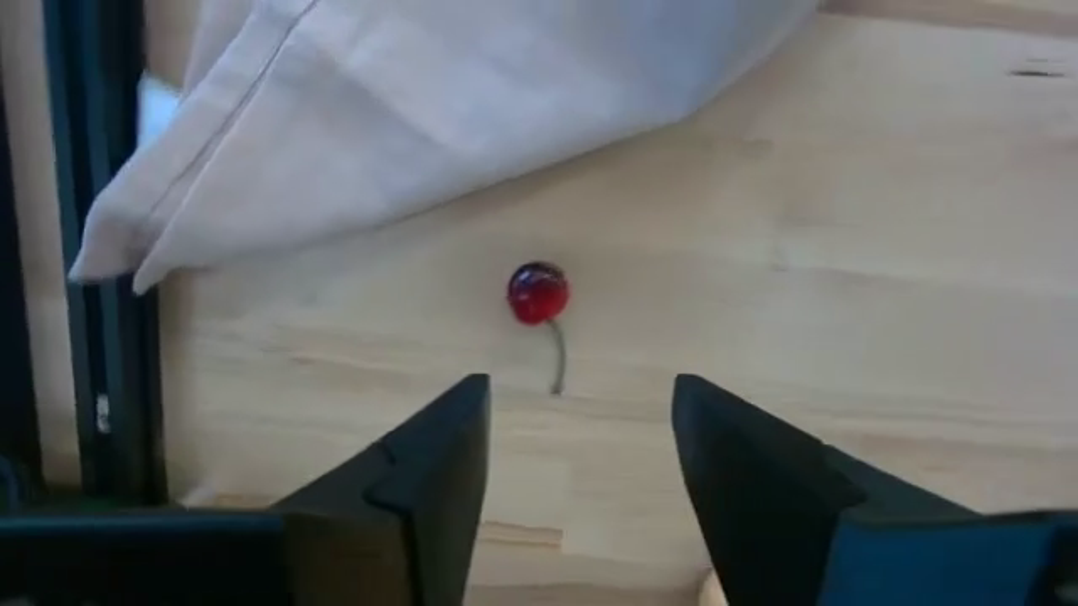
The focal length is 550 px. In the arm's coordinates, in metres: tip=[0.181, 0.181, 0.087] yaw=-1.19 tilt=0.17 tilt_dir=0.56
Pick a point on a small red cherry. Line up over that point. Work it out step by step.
Small red cherry: pixel (536, 293)
Where the gripper would land: (579, 307)
Offset right in the image ≈ -0.016 m
Offset up in the image ≈ 0.009 m
Image right, in the arm's axes = (cos(yaw), sin(yaw)) = (cos(-1.19), sin(-1.19)) = (0.372, -0.928)
Image up, in the arm's axes = (-sin(yaw), cos(yaw)) = (0.928, 0.372)
Move = offset right × image right + offset up × image up = -0.016 × (0.372, -0.928) + 0.009 × (0.928, 0.372) = (0.002, 0.018) m
Target = tip + move = (0.181, 0.181) + (0.002, 0.018) = (0.183, 0.199) m
Length of the move = √(0.002² + 0.018²) = 0.018 m
Lined up before the move (within 0.02 m)? 0.018 < 0.02, so yes
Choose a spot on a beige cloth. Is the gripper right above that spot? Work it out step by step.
Beige cloth: pixel (368, 106)
Where the gripper would land: (579, 307)
Offset right in the image ≈ -0.071 m
Offset up in the image ≈ 0.073 m
Image right, in the arm's axes = (cos(yaw), sin(yaw)) = (cos(-1.19), sin(-1.19)) = (0.372, -0.928)
Image up, in the arm's axes = (-sin(yaw), cos(yaw)) = (0.928, 0.372)
Move = offset right × image right + offset up × image up = -0.071 × (0.372, -0.928) + 0.073 × (0.928, 0.372) = (0.041, 0.093) m
Target = tip + move = (0.181, 0.181) + (0.041, 0.093) = (0.222, 0.274) m
Length of the move = √(0.041² + 0.093²) = 0.102 m
Lined up (within 0.02 m)? 0.102 ≥ 0.02, so no
